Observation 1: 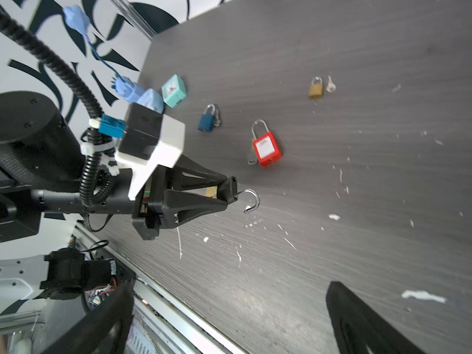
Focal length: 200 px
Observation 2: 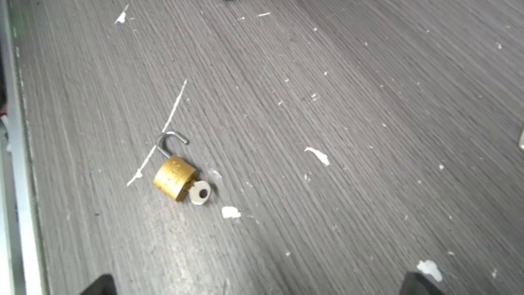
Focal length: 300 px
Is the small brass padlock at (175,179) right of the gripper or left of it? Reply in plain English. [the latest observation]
Left, no doubt.
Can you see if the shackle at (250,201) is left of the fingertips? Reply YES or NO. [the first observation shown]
NO.
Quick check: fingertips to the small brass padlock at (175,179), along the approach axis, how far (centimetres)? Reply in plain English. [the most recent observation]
The small brass padlock at (175,179) is 8.5cm ahead.
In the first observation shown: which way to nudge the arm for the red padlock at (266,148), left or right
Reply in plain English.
It's right for the red padlock at (266,148).
